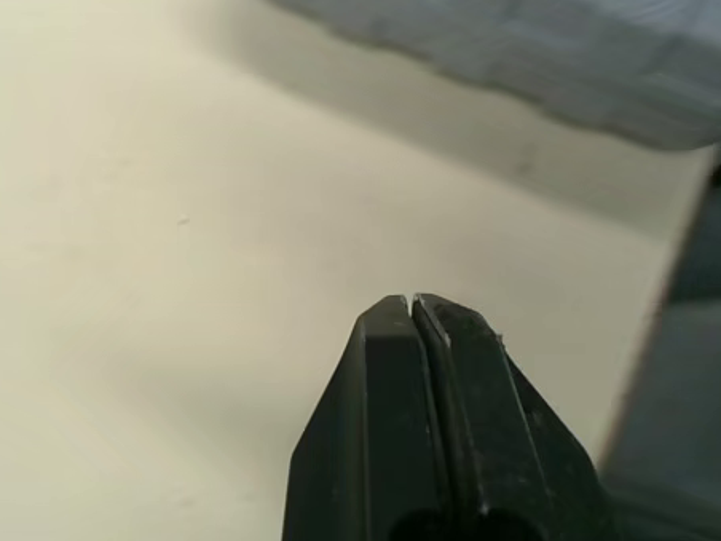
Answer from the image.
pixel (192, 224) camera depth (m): 0.13
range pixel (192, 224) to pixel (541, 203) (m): 0.07
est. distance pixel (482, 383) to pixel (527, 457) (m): 0.01
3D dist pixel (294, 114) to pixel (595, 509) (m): 0.10
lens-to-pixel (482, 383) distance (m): 0.07
